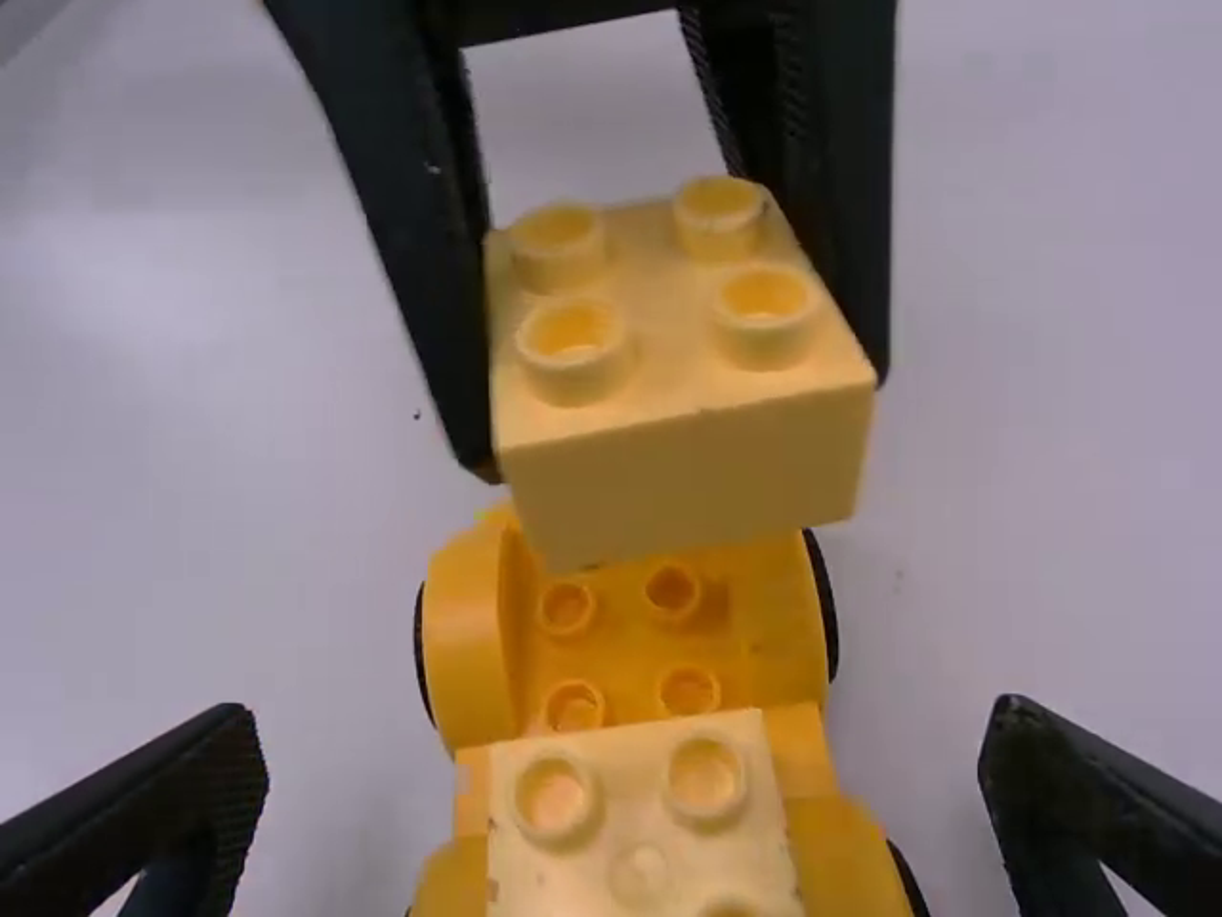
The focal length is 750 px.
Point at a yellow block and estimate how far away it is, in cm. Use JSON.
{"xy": [688, 469], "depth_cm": 6.5}
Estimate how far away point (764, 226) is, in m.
0.077
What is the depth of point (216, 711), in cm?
8.8
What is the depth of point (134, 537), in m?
0.163
